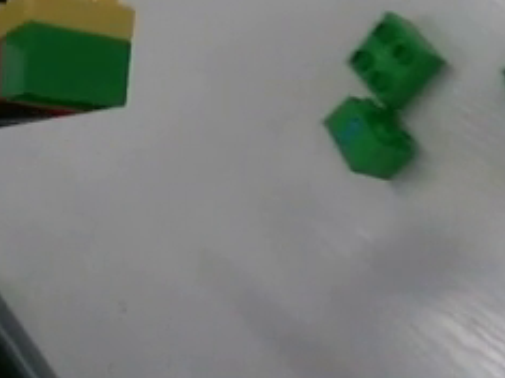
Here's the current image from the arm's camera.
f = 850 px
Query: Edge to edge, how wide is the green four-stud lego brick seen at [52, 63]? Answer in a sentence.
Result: That'd be about 2 centimeters.
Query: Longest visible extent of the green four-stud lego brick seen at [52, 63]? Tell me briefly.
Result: About 4 centimeters.
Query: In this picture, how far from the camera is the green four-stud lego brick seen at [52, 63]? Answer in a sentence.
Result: I'd say 24 centimeters.
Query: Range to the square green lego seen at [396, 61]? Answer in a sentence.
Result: It's roughly 39 centimeters from the lens.
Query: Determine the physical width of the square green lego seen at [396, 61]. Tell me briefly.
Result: The square green lego seen at [396, 61]: about 4 centimeters.
